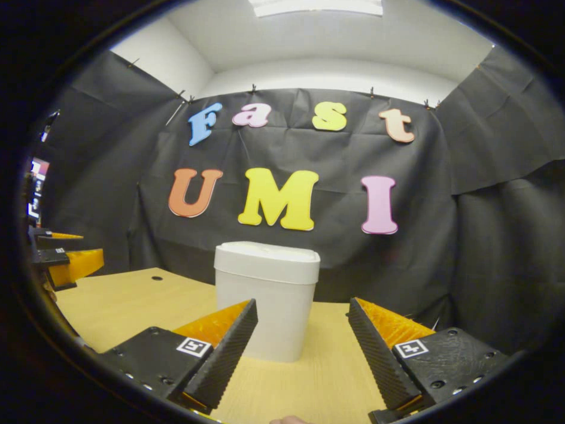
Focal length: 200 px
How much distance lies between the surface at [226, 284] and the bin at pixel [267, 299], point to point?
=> 81 millimeters
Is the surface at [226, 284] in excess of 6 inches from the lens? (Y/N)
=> Y
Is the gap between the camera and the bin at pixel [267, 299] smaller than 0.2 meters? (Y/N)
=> N
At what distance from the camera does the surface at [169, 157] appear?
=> 1002 millimeters
